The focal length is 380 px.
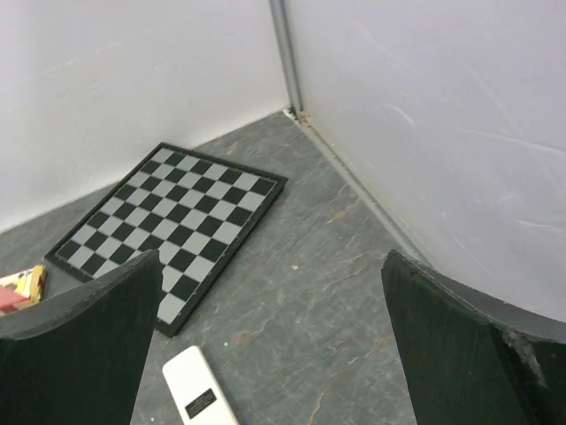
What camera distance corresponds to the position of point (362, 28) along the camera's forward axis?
47.3 centimetres

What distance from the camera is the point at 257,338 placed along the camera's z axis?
50.3 cm

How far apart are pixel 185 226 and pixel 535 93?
1.647 ft

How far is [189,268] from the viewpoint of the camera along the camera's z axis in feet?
1.87

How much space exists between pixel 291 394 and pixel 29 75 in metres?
0.64

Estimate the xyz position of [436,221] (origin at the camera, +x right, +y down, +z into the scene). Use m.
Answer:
(0.199, 0.012, 0.499)

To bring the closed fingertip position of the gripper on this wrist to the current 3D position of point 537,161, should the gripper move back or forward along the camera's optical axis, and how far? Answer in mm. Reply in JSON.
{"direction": "forward", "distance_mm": 160}

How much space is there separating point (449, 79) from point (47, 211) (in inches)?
29.84

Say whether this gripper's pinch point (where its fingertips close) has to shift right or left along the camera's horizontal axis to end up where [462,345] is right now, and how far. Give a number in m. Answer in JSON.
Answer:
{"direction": "right", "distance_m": 0.045}

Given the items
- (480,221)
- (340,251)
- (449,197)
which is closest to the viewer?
(480,221)

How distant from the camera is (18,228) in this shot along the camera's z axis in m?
0.74

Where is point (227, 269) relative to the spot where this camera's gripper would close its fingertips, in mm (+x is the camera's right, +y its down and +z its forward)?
(-80, 70, 433)

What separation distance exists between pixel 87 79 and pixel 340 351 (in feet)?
2.00

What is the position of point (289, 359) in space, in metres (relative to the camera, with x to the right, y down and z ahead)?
(0.008, 0.183, 0.478)

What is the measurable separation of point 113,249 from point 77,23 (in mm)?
368

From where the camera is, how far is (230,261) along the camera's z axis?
1.930 ft

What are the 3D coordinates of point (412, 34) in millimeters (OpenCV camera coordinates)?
(131, -180, 388)

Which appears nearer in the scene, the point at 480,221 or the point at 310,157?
the point at 480,221

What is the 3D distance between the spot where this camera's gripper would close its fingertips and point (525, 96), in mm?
260

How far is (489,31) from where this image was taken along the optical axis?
0.978 ft

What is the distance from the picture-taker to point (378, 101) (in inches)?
20.14

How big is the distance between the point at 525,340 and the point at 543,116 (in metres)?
0.28

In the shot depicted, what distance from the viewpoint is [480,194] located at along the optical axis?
39.4 cm

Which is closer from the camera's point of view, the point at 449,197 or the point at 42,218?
the point at 449,197

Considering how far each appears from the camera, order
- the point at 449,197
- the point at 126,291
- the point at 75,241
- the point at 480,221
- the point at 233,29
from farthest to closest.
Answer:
the point at 233,29 > the point at 75,241 > the point at 449,197 > the point at 480,221 > the point at 126,291

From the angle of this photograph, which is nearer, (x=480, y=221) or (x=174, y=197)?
(x=480, y=221)

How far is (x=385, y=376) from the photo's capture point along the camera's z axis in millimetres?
444
